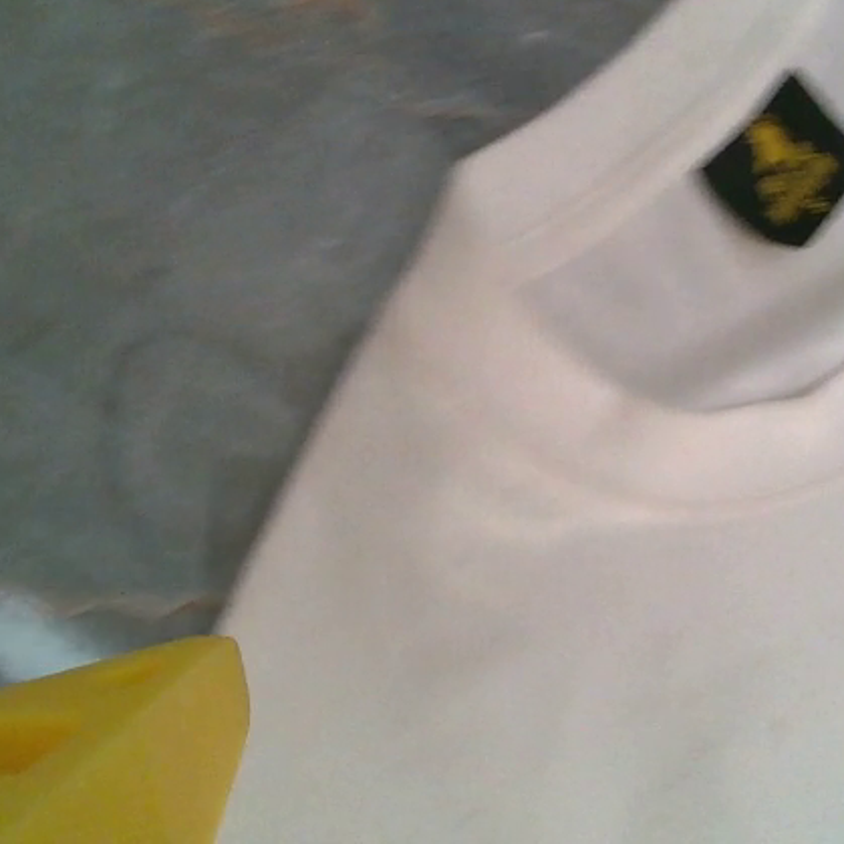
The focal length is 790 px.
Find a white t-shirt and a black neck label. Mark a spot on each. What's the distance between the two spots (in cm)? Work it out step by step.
White t-shirt: at (569, 571), depth ≈ 18.2 cm
Black neck label: at (792, 164), depth ≈ 19.6 cm
Offset across the image ≈ 11.2 cm
Depth offset = 19.6 − 18.2 = 1.4 cm
Straight-line distance = √(offset across the image² + depth offset²) = √(11.2² + 1.4²) = 11.3 cm
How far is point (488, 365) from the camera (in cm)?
17.9
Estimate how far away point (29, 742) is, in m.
0.071
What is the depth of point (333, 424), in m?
0.171
